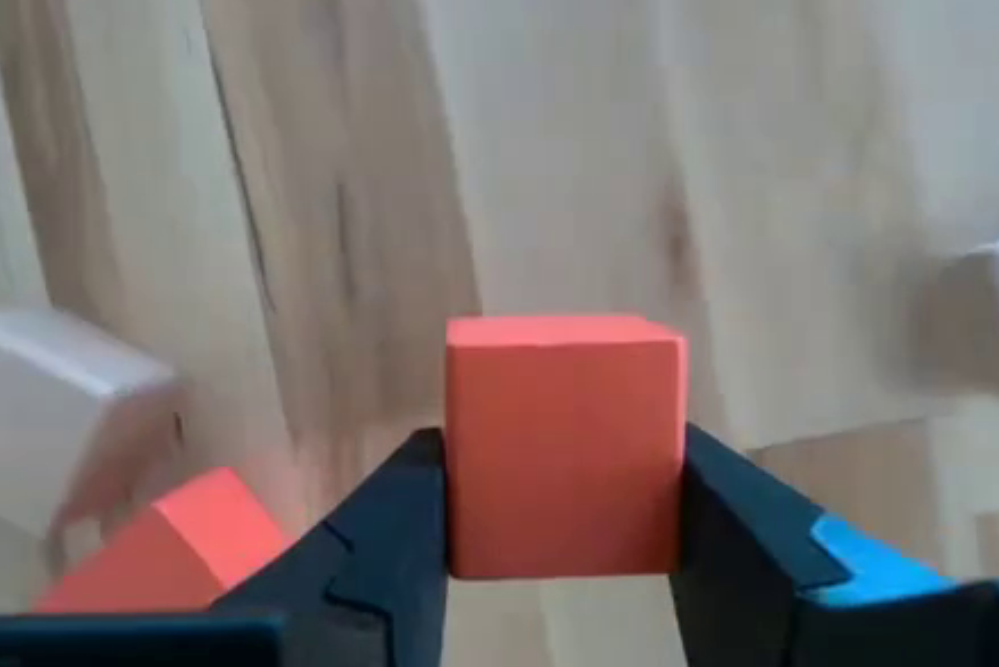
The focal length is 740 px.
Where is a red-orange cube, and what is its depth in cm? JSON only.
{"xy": [567, 383], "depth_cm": 9.0}
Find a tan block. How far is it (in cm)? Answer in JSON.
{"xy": [46, 401], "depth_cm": 12.4}
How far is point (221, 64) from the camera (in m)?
0.15
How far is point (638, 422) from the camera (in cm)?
9.1
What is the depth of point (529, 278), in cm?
14.8
